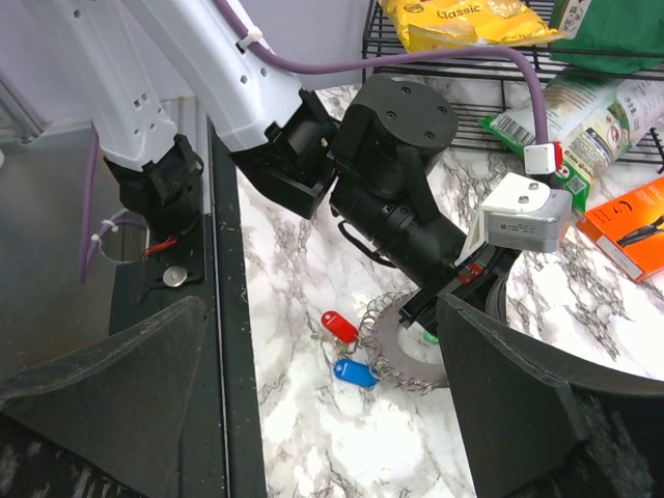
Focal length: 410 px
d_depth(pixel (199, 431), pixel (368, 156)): 14 centimetres
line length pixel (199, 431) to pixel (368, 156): 32 centimetres
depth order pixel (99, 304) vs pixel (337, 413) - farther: pixel (99, 304)
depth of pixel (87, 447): 8 centimetres
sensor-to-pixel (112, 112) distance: 37 centimetres
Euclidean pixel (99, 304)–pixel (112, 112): 24 centimetres
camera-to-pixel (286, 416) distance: 41 centimetres
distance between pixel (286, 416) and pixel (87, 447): 36 centimetres
